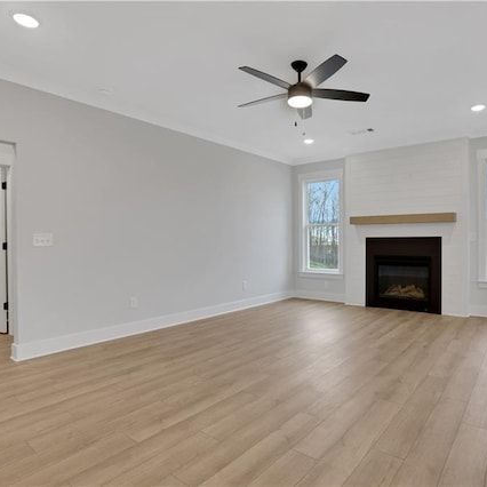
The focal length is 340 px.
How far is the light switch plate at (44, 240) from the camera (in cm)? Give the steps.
Edge pixels: (32, 239), (53, 239)
Real size ~ 21.8 cm
Size in the image = 53 - 32 = 21 px
Distance = focal length * real size / size in the image = 340 * 21.8 / 21 = 353.0 cm
